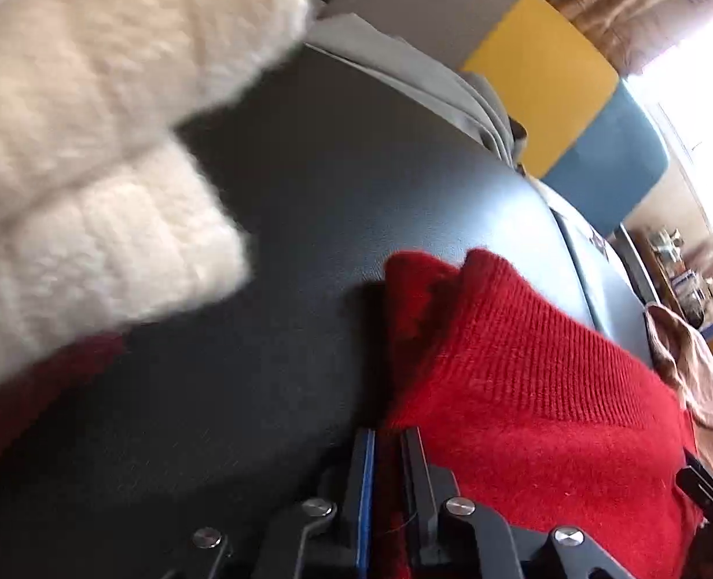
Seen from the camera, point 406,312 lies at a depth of 16.1 cm.
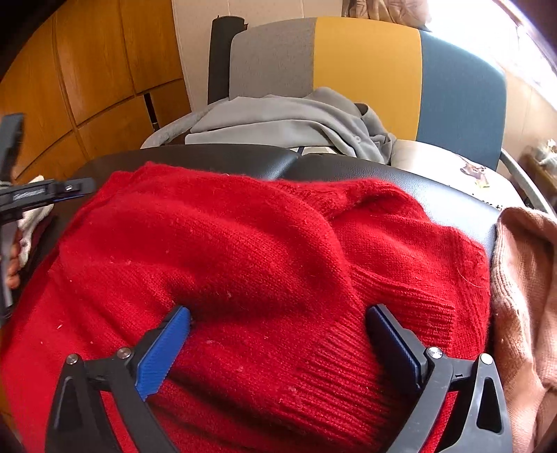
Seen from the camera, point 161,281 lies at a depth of 11.6 cm.
